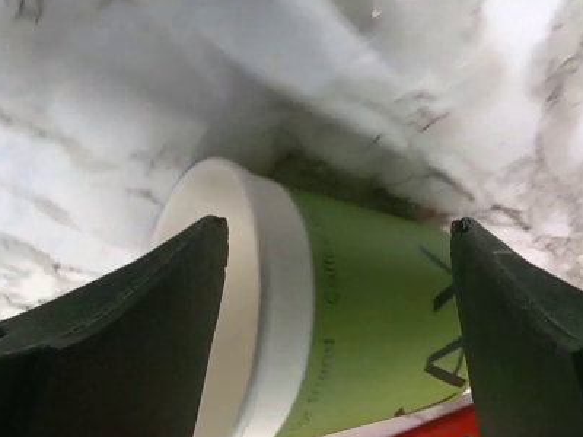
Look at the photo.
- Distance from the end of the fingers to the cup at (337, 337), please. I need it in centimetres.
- 2.9 centimetres
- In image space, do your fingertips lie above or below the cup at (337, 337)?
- above
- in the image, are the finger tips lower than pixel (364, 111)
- yes
